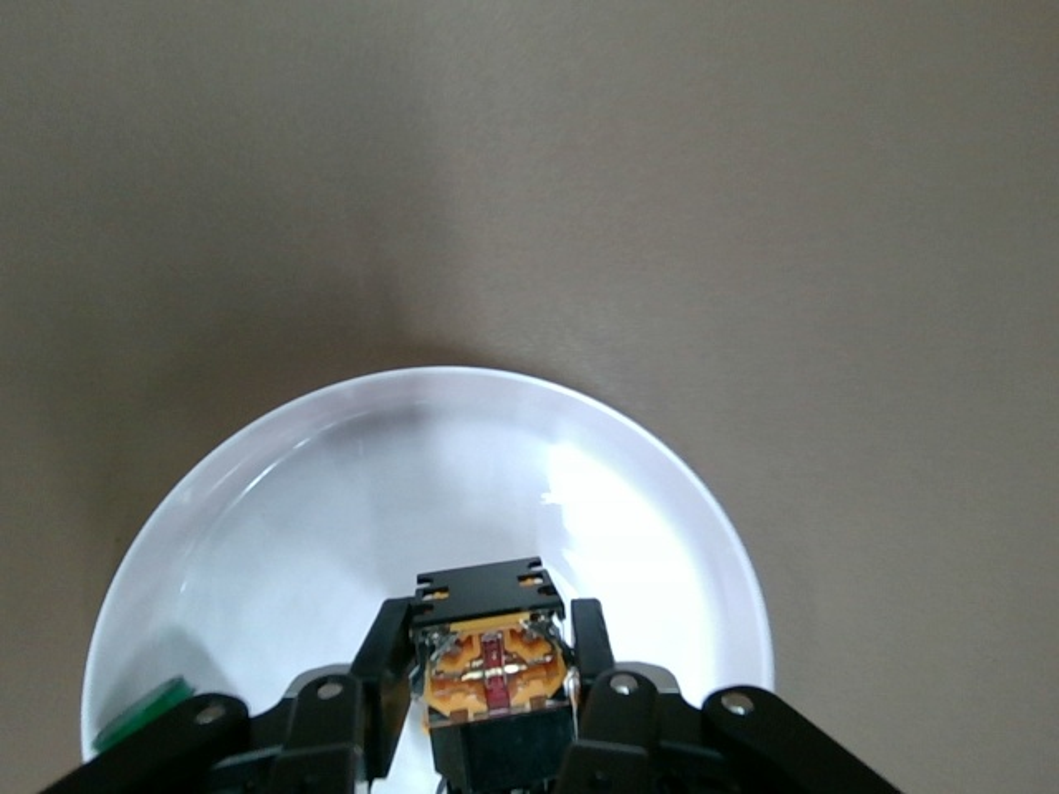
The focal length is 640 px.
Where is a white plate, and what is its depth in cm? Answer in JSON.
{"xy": [384, 478], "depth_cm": 17.8}
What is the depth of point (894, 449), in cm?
20.3
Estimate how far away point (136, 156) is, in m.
0.169
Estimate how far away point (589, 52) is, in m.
0.183
